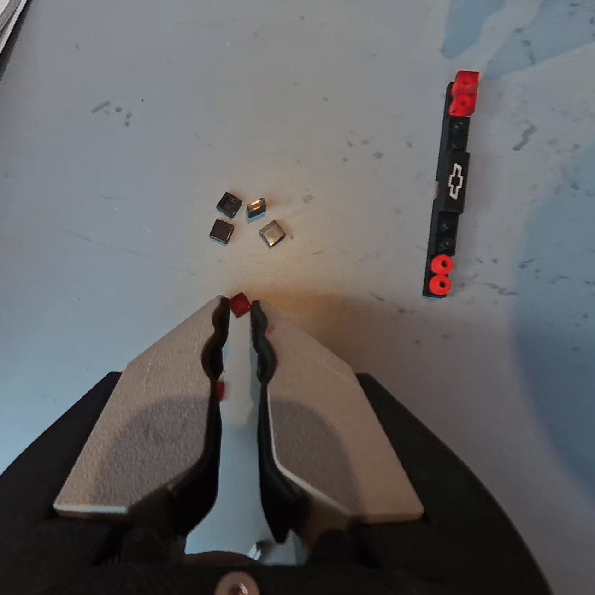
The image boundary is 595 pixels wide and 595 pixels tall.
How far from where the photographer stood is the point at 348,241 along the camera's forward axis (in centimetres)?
16.4

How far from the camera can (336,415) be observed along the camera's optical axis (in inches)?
3.25

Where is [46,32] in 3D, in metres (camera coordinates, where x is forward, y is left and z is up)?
(0.161, 0.111, 0.114)

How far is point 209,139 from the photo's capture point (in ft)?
0.534

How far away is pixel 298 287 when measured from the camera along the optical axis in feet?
0.519

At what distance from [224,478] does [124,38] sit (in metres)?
0.193

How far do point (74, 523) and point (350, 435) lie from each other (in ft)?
0.179

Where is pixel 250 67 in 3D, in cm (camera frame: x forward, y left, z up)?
(17.0, 2.2, 9.6)

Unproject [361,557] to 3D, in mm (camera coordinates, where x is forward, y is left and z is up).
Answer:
(58, -10, -43)

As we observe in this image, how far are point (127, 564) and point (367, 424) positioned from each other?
5.3 cm

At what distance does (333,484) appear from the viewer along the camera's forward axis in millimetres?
67

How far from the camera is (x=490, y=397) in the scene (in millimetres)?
160

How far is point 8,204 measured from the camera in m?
0.148

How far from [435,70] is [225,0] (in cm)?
9.5

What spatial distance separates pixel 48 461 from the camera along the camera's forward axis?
62mm

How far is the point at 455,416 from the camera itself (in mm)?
158
